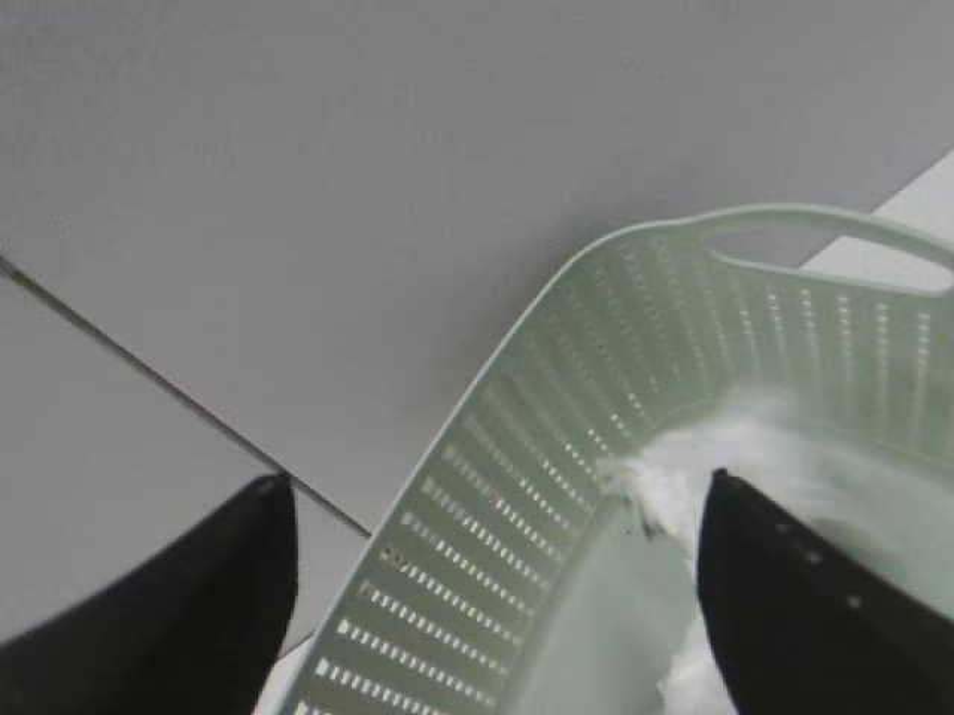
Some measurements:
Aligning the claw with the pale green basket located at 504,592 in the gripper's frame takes 1 cm to the right and 11 cm down.
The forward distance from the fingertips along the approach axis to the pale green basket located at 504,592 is 12 cm.
